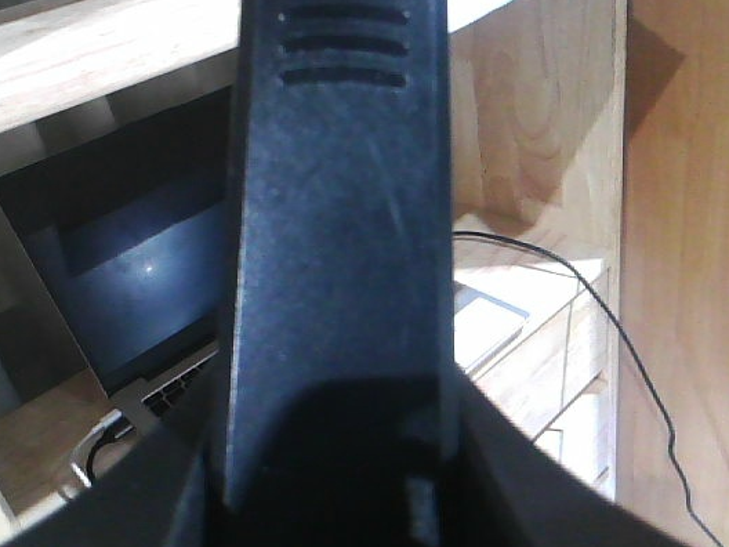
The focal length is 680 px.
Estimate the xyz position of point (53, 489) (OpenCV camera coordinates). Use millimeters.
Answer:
(-250, 173, 555)

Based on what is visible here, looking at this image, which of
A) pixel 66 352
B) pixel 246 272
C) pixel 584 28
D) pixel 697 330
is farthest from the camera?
pixel 697 330

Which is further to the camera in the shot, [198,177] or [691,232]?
[691,232]

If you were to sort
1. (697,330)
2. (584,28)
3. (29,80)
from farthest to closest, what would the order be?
(697,330) → (584,28) → (29,80)

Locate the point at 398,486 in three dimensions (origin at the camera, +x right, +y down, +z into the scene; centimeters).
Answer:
(0.4, 2.5, 8.3)

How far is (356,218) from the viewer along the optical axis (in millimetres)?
90

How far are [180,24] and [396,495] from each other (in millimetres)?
322

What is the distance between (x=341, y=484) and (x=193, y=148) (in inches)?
24.54

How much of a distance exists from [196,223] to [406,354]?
591 millimetres

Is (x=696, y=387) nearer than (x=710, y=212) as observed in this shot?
No

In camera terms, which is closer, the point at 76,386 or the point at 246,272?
the point at 246,272

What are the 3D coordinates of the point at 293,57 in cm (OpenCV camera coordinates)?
(-1.0, -3.0, 9.2)

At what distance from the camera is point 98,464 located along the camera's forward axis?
0.565 m

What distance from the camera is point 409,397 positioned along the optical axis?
0.088 metres

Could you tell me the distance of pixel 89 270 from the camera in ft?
1.974

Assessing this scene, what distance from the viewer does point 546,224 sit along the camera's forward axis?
75.4cm

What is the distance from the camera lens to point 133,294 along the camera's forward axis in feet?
2.042

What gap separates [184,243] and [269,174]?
1.899 feet

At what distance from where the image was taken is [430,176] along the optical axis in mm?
91

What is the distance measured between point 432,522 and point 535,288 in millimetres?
633

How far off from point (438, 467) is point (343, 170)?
0.039 m

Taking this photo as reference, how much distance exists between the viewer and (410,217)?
0.091m

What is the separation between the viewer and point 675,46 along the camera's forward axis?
695 millimetres
